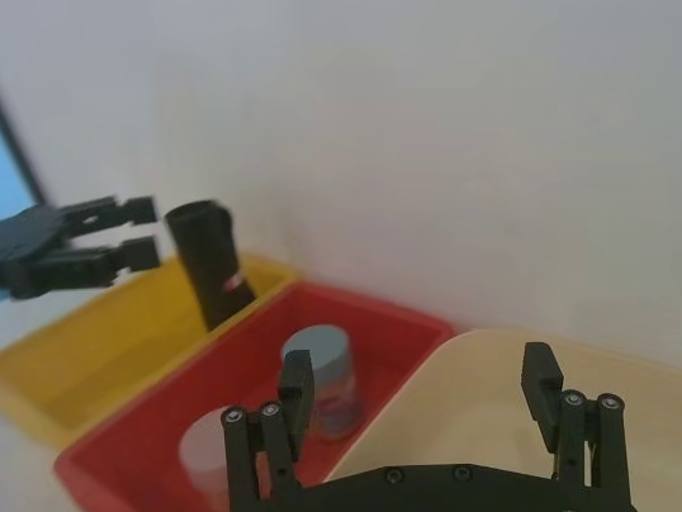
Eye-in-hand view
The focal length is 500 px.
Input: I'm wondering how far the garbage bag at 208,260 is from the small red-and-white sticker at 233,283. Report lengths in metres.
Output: 0.034 metres.
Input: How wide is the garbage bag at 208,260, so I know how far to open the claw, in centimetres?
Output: 4.6 centimetres.
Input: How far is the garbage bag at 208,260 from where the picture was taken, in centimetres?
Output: 42.5 centimetres.
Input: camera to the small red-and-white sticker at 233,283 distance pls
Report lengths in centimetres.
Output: 44.8 centimetres.
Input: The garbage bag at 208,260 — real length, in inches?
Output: 4.2 inches.
